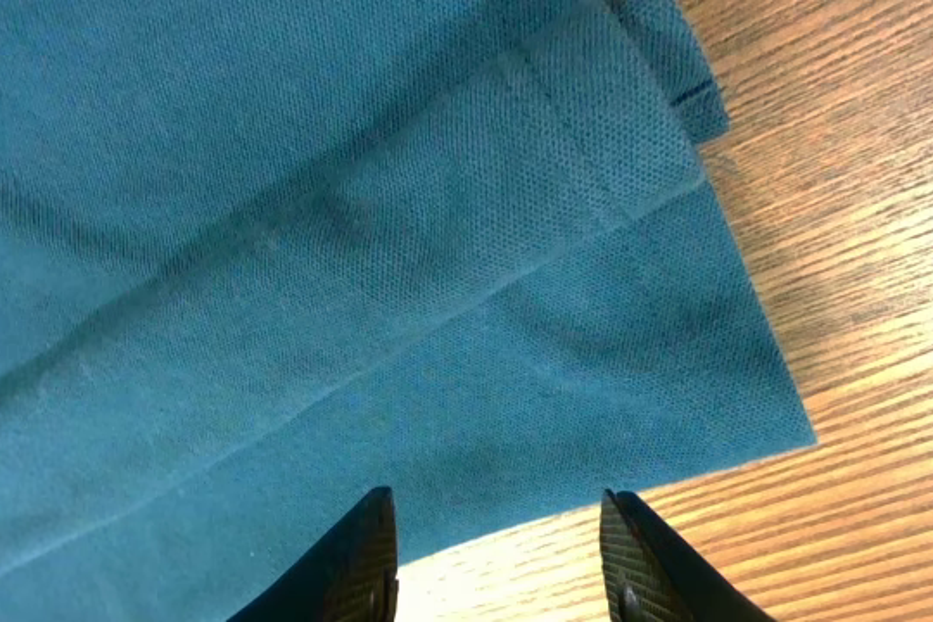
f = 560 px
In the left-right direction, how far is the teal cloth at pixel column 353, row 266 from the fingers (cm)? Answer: Left by 4.1 centimetres.
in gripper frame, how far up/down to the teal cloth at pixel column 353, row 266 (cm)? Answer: Up by 2.2 centimetres.
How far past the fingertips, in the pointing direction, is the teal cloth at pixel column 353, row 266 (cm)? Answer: Approximately 6.2 centimetres.
